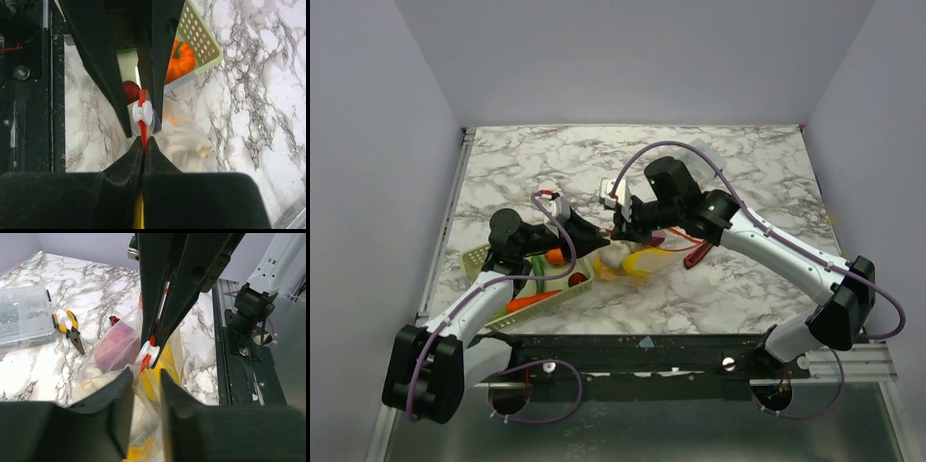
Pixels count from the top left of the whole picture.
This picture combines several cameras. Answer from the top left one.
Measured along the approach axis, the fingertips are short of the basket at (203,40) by 24 centimeters.
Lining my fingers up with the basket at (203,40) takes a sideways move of 10 centimeters right.
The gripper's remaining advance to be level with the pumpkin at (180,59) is 22 centimeters.
